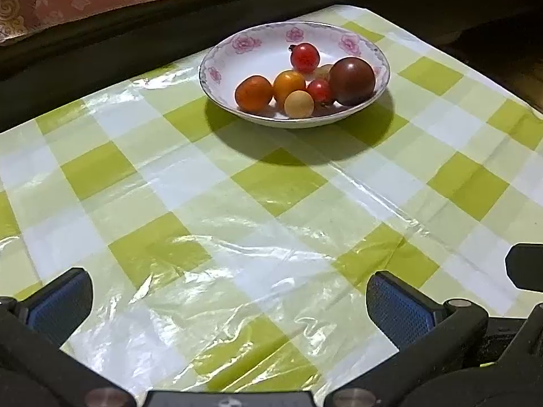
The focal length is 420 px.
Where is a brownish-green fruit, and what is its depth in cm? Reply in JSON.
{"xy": [353, 82], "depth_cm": 32.8}
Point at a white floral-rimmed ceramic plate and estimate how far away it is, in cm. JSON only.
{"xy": [255, 51], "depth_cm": 43.8}
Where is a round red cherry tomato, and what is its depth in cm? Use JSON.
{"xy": [305, 56], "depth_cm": 40.1}
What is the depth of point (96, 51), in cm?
42.6
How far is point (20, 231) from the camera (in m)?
0.304
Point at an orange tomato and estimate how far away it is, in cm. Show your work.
Pixel: (289, 82)
Endpoints: (274, 94), (302, 74)
Size in the image = √((302 − 274)² + (94 − 74)²) = 34 px
Real size ≈ 3.1 cm
Distance = focal length × real size ÷ size in the image = 420 × 3.1 ÷ 34 = 38.3 cm
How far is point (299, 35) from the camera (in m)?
0.441
